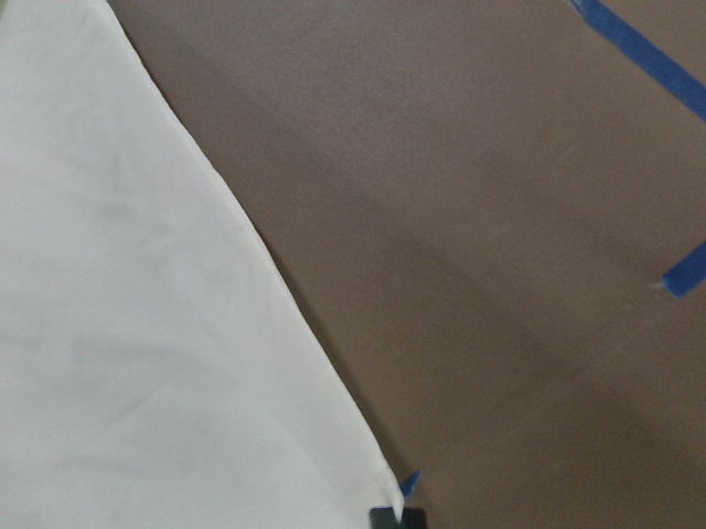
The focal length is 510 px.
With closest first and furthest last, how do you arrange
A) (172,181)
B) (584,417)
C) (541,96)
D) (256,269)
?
(584,417) → (541,96) → (256,269) → (172,181)

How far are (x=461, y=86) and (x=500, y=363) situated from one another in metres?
0.120

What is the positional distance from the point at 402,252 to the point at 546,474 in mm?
102

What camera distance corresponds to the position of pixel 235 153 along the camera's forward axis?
0.820ft

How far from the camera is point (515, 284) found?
20.4 centimetres

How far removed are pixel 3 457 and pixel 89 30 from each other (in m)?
0.234

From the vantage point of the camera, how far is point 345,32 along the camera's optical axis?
9.63 inches

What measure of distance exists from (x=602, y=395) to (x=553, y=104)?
118 millimetres

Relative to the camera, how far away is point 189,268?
0.803 ft

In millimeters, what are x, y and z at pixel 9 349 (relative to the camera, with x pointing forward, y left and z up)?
(266, 180, -46)

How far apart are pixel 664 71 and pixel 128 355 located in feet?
0.872

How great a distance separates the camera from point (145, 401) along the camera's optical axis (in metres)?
0.240

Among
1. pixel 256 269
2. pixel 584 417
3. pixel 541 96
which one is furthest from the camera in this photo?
pixel 256 269

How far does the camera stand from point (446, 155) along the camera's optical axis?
221mm

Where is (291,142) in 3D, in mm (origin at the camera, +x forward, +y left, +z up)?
(243, 30, 57)

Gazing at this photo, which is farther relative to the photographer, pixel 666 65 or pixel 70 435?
pixel 70 435

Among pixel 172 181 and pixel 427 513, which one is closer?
pixel 427 513

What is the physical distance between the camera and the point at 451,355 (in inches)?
8.14

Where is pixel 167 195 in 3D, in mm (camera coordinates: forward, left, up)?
(255, 94, 34)

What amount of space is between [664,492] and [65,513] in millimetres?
257

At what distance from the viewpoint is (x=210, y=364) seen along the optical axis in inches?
9.20

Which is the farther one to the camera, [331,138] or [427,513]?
[331,138]

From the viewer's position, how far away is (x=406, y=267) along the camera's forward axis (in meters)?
0.218
